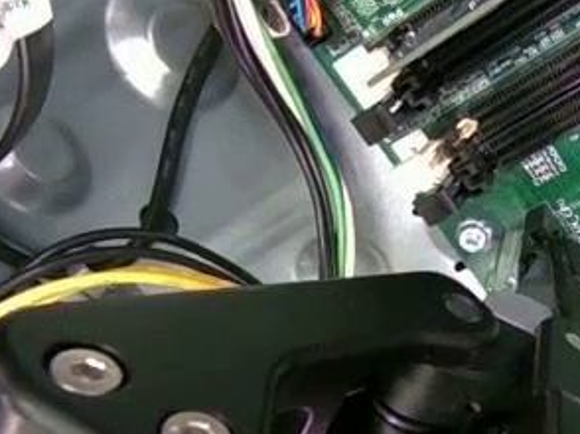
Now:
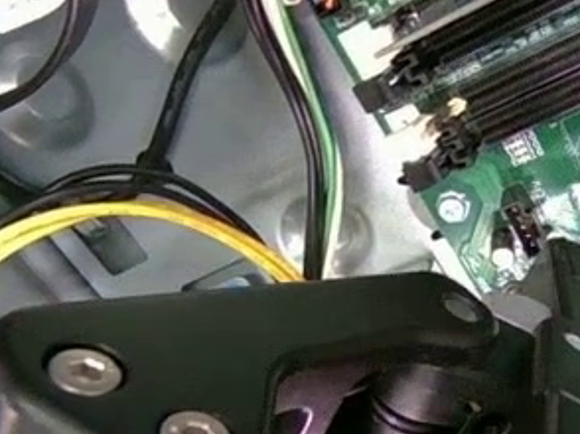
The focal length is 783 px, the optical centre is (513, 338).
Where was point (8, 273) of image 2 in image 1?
hidden
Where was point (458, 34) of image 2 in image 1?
[461, 49]
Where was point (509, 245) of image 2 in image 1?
hidden
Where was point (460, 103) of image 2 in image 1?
[470, 124]
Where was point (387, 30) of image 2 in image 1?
[383, 53]
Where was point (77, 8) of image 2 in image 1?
[29, 67]
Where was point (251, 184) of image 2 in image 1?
[259, 231]
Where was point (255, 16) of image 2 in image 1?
[242, 53]
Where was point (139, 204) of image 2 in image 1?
[129, 270]
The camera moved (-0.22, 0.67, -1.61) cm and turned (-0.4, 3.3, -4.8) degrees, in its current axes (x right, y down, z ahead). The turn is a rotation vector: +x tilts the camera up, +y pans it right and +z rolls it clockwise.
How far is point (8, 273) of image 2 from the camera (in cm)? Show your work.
In image 1: hidden, so can't triangulate
Depth by eye ≈ 21.2 cm
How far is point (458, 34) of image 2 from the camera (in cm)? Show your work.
In image 1: (461, 49)
Lens distortion: small
With the camera's turn undone = (461, 49) rotated by (0.4, -3.3, 4.8) degrees = (440, 36)
Parallax in x = 440 - 458 = -18 px
Pixels from centre = 440 - 513 = -73 px
Depth = (focal length * move right - pixels from centre * move ahead) / parallax = (783 * (-0.22) - (-73) * (-1.61)) / (-18) = (-172.26 - 117.53) / (-18) = -289.79 / (-18) = 16.1 cm
